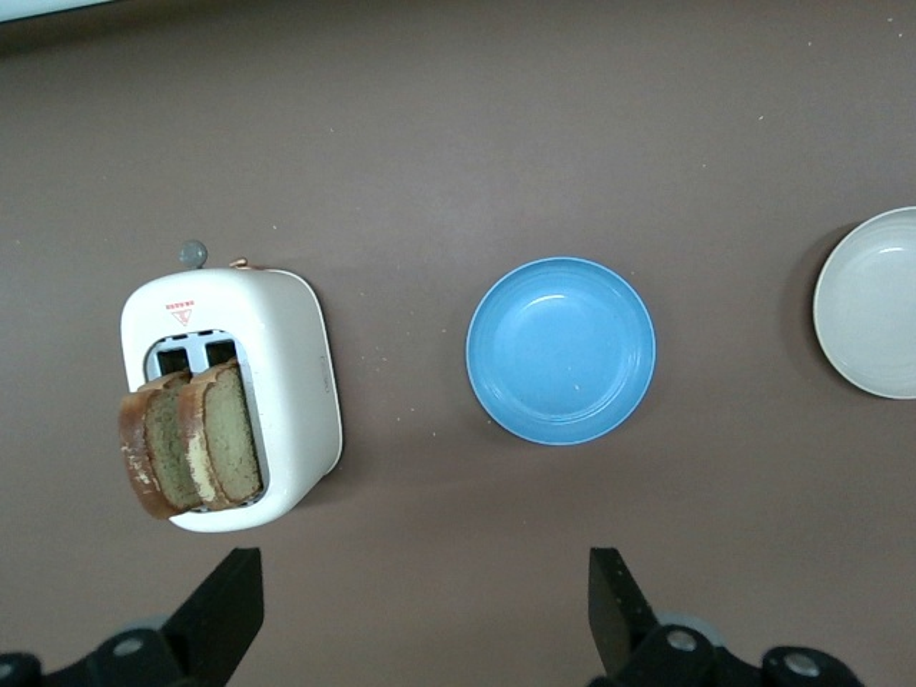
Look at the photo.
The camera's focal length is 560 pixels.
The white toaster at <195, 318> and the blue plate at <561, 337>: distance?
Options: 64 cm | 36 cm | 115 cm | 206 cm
36 cm
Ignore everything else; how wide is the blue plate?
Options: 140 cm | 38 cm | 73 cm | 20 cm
20 cm
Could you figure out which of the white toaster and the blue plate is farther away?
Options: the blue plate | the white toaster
the blue plate
